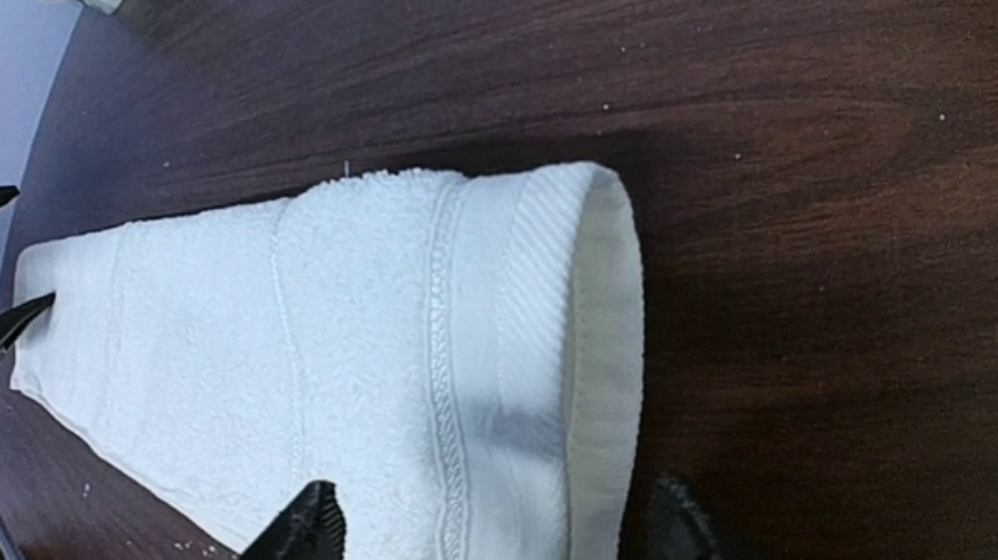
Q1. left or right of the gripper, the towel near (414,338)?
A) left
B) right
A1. A)

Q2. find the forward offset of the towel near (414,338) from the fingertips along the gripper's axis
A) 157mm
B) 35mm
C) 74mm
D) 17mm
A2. B)

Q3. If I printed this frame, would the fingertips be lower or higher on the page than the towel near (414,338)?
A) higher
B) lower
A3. B)

